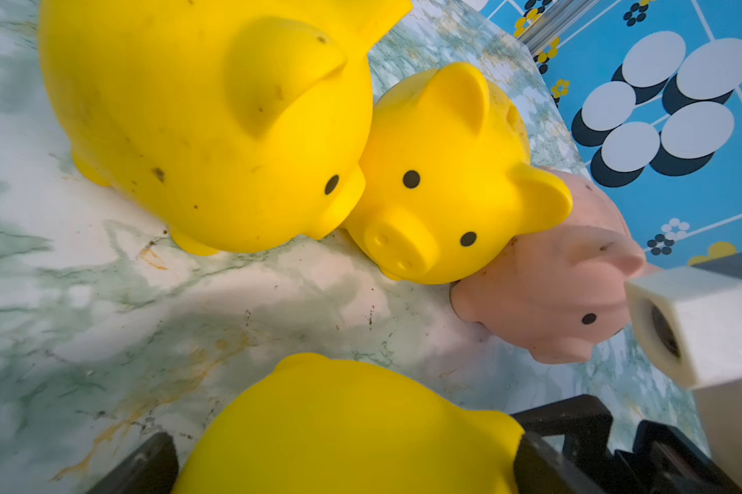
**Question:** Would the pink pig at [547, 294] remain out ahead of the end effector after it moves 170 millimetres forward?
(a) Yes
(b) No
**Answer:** (b) No

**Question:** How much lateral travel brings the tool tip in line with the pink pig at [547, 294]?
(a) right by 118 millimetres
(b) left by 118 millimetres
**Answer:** (a) right by 118 millimetres

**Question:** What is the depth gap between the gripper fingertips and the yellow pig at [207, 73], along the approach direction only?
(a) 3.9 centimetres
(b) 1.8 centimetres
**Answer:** (a) 3.9 centimetres

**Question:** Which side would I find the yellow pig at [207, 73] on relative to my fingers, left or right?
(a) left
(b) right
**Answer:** (a) left

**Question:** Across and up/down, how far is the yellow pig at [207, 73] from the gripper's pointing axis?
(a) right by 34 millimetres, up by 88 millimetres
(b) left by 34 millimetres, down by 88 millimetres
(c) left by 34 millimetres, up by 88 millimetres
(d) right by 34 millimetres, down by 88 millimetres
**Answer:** (c) left by 34 millimetres, up by 88 millimetres

